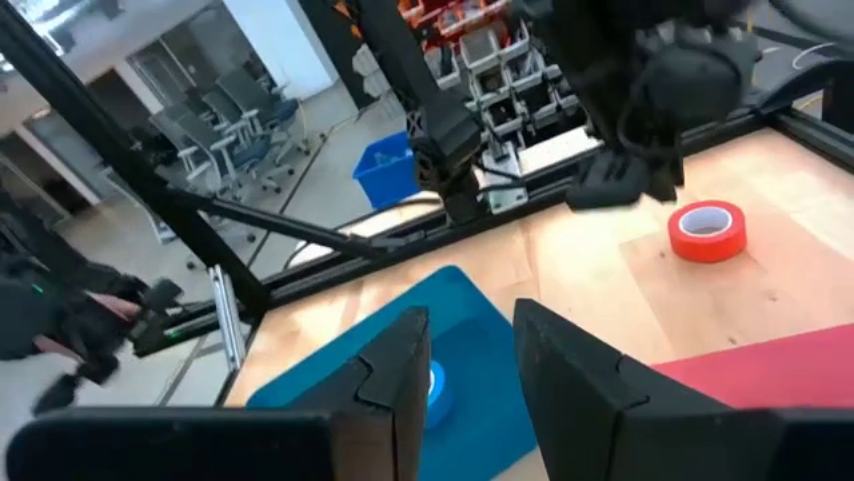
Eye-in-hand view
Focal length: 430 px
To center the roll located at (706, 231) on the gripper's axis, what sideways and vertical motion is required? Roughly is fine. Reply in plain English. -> The sideways and vertical offset from the gripper's axis to the roll located at (706, 231) is 24 centimetres to the right and 7 centimetres down.
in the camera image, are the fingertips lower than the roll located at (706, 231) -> Yes.
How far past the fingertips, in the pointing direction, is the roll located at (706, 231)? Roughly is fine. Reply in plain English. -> The gripper's remaining advance to be level with the roll located at (706, 231) is 27 centimetres.
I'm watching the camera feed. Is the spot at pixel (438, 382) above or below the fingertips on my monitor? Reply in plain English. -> The spot at pixel (438, 382) appears below the fingertips in the picture.
